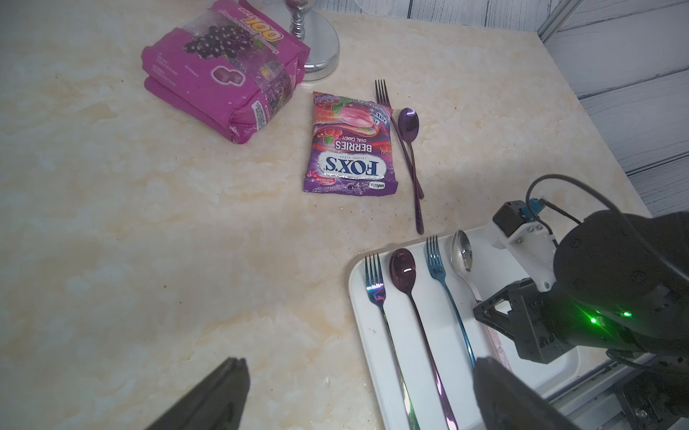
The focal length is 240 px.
[INFO] breadth of the purple candy bag near (350, 163): 11.2 cm
